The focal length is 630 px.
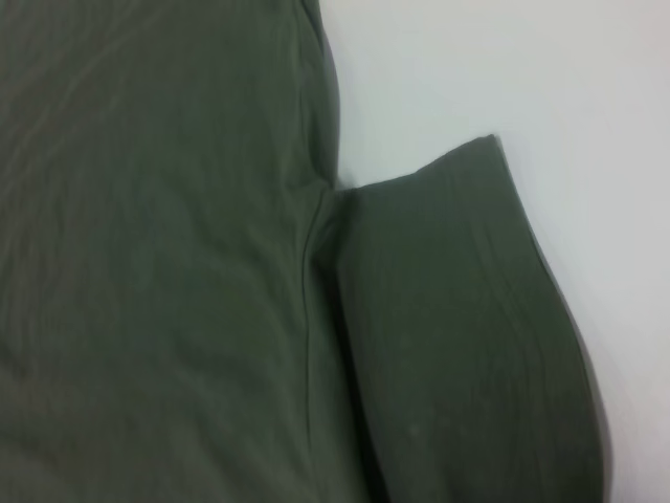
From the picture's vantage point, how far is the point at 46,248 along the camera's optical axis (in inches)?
16.14

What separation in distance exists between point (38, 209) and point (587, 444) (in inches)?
14.78

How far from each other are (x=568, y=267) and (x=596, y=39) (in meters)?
0.084

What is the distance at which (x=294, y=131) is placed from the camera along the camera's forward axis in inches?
11.00

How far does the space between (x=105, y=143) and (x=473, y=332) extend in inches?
11.16

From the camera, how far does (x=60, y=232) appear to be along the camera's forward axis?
1.332 ft

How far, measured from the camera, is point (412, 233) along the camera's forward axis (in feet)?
0.810

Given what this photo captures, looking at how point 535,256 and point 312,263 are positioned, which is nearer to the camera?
point 535,256

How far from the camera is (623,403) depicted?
0.192 metres

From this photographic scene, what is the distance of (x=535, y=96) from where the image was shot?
0.236 meters

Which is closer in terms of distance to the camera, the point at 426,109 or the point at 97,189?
the point at 426,109

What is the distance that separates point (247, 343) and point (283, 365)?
0.088 ft

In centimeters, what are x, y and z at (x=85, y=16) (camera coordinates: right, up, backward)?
(-18.5, 17.2, -46.4)

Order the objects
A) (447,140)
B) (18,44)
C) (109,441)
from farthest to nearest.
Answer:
(18,44) → (109,441) → (447,140)

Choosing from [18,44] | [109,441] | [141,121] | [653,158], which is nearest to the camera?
[653,158]

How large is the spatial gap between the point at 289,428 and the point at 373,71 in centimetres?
15.8

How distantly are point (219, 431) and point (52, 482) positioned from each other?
0.124 metres

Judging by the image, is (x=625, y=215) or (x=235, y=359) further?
(x=235, y=359)

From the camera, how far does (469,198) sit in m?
0.236

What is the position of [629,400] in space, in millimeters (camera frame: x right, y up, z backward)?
(86, -44, -191)

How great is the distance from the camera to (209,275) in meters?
0.312

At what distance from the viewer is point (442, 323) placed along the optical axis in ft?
0.754

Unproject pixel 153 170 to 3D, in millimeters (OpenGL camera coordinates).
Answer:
(-108, 48, -365)
